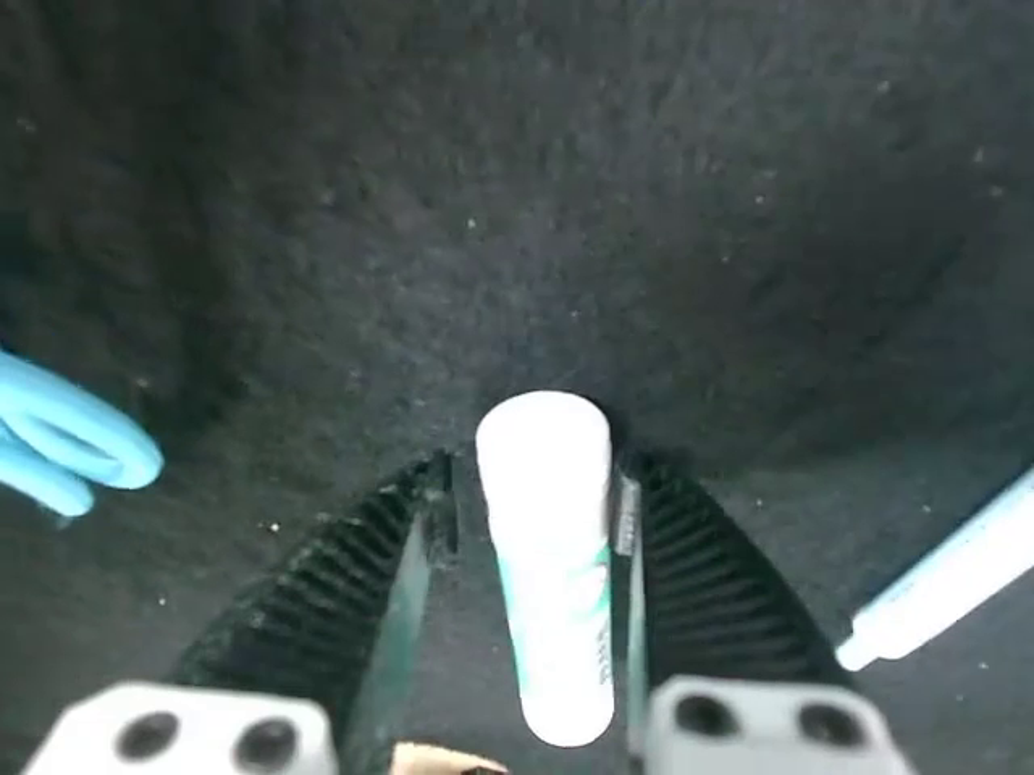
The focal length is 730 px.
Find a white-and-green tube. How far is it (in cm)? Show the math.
Position in the image: (550, 565)
Edges: (500, 572), (610, 566)
Size in pixels = sqrt((610 - 500)^2 + (572 - 566)^2) = 110 px
Real size ≈ 2.0 cm
Distance = focal length * real size / size in pixels = 730 * 2.0 / 110 = 13.3 cm
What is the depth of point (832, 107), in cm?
8.5
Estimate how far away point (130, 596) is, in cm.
16.0
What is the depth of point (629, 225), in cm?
9.6
